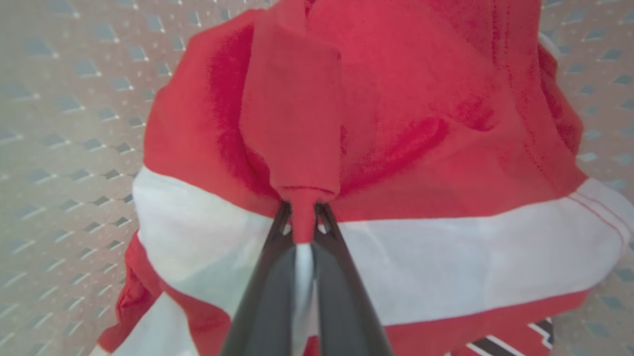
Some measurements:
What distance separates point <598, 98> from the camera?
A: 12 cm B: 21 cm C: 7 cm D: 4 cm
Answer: A
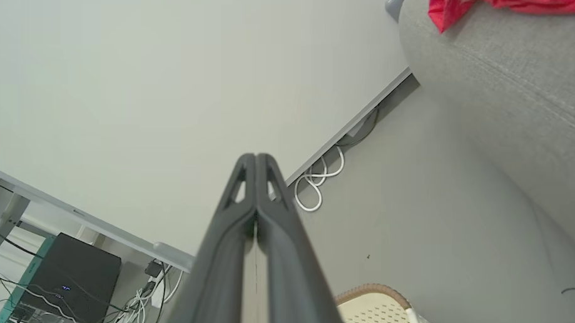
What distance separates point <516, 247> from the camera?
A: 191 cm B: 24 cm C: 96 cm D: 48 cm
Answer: D
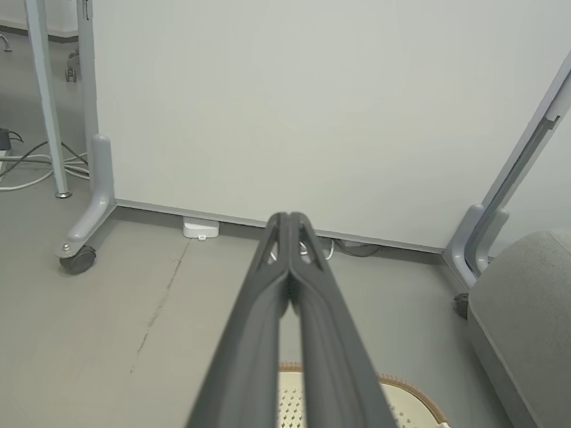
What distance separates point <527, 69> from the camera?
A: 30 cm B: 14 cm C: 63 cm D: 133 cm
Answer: C
